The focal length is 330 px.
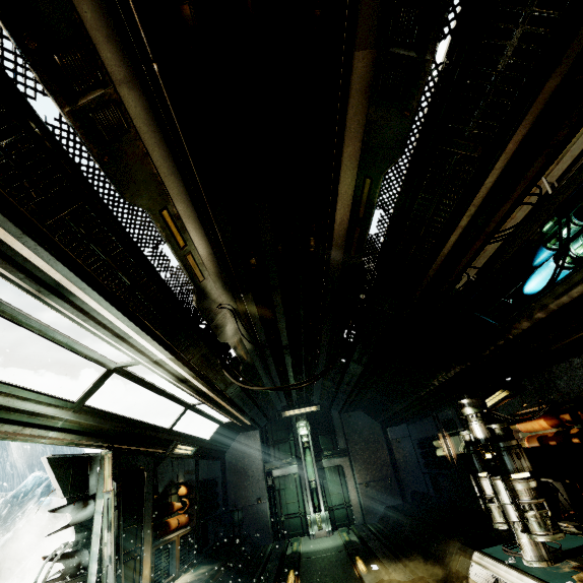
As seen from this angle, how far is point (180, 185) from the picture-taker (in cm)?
301

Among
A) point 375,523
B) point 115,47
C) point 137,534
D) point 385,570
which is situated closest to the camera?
point 115,47

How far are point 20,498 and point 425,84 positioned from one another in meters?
25.4

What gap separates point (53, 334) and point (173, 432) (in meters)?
5.32

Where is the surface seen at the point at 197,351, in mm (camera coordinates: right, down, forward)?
(-1594, 1017, 5502)

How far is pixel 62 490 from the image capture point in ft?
18.6

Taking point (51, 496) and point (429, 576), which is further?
point (51, 496)

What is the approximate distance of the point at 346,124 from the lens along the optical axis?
2.75 m

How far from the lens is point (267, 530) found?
1272cm

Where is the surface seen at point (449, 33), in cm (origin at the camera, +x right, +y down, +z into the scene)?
(102, -167, 208)

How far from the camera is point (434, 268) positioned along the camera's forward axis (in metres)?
3.93

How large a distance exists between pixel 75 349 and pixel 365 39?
14.9ft

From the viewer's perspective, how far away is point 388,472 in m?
13.5

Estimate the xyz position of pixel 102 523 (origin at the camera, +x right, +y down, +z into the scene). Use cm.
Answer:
(-327, 399, 564)

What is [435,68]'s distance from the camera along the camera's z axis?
7.47ft

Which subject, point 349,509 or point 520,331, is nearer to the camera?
point 520,331

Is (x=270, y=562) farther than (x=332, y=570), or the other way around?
(x=270, y=562)

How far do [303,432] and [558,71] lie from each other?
45.8ft

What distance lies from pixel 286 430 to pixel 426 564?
7798mm

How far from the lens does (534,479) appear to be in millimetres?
4901

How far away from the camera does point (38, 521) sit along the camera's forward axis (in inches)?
614

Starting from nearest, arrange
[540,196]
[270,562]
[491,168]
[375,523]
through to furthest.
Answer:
[491,168]
[540,196]
[270,562]
[375,523]

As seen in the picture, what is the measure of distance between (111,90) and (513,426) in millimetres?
9097
